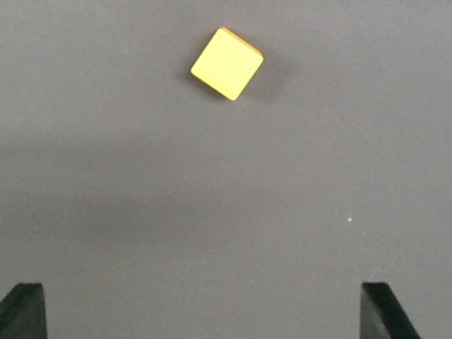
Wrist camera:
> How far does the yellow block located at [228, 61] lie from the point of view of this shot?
About 49.4 centimeters
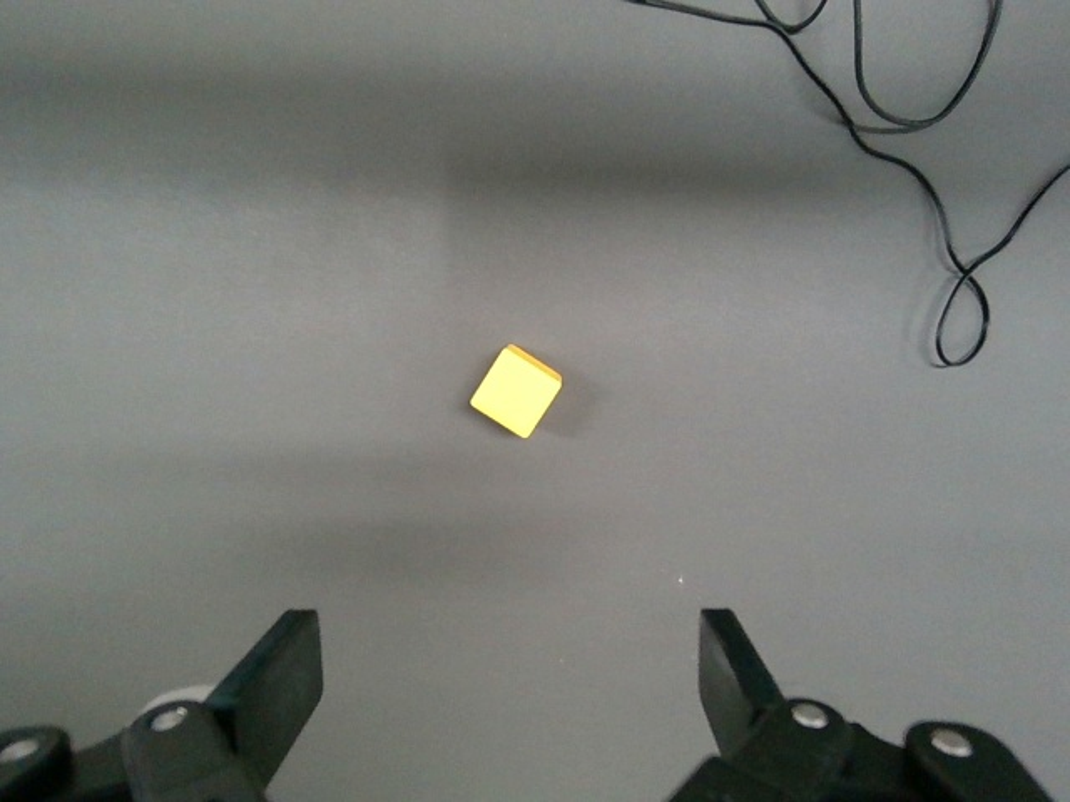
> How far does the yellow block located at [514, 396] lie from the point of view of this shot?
About 47.1 centimeters
